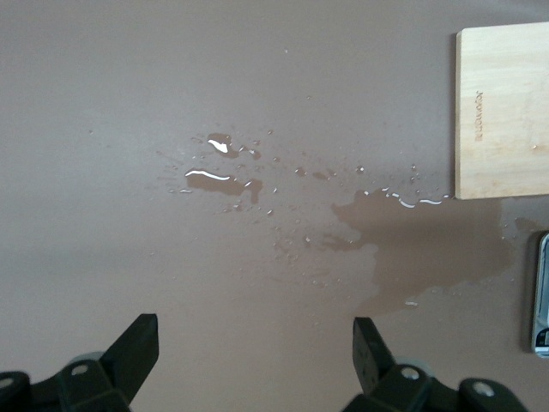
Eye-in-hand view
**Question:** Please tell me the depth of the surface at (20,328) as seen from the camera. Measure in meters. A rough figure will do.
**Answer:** 0.54 meters.

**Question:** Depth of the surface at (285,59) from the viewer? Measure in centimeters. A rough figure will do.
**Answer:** 48 centimeters.

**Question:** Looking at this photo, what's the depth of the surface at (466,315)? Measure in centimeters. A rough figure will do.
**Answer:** 54 centimeters.

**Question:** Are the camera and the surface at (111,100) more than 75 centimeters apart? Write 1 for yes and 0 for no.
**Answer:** 0

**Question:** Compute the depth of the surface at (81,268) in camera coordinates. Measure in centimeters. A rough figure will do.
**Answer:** 53 centimeters.

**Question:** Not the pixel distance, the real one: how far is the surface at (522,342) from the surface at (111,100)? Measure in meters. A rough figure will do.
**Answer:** 0.75 meters.

